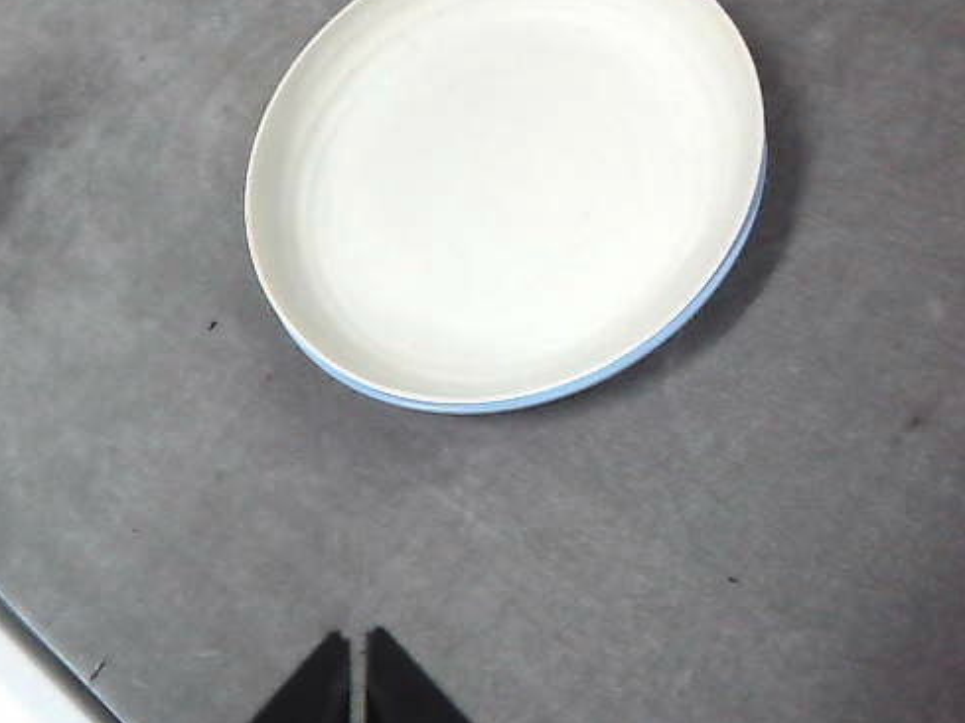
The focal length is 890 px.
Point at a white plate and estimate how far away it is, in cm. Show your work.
Position in the image: (504, 180)
Endpoints: (245, 194), (762, 194)
Span in pixels = 762 − 245 = 517 px
True span ≈ 20.4 cm
Distance from the camera = focal length × true span ÷ span in pixels = 890 × 20.4 ÷ 517 = 35.1 cm
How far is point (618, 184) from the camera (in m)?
0.353
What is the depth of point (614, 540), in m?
0.313
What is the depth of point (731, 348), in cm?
32.3
